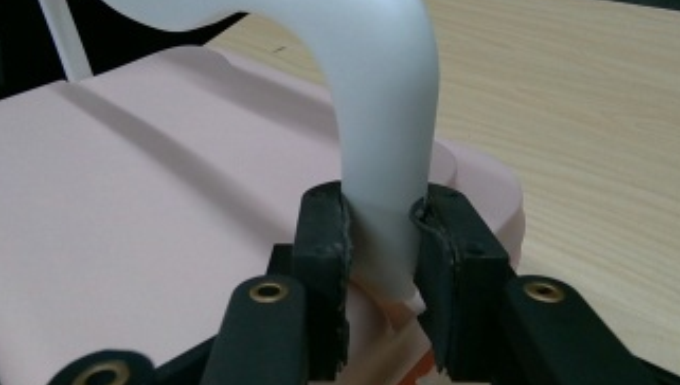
the surface at (x=215, y=204) minus the handle near (x=369, y=64) depth - 6.9 cm
closest to lens, the surface at (x=613, y=174) or the surface at (x=200, y=204) - The surface at (x=200, y=204)
the lid near (x=104, y=212) / the handle near (x=369, y=64) distance - 10.7 cm
the lid near (x=104, y=212) z distance from camera - 14.5 cm
the surface at (x=81, y=225) vs the surface at (x=373, y=212) depth delta - 4.5 cm
farther from camera (the surface at (x=142, y=229) vs the surface at (x=386, y=104)) - The surface at (x=142, y=229)
3D distance between the surface at (x=200, y=204) and the surface at (x=386, y=104) - 8.8 cm
estimated 3D distance, the surface at (x=613, y=174) to the surface at (x=81, y=225) - 33.5 cm
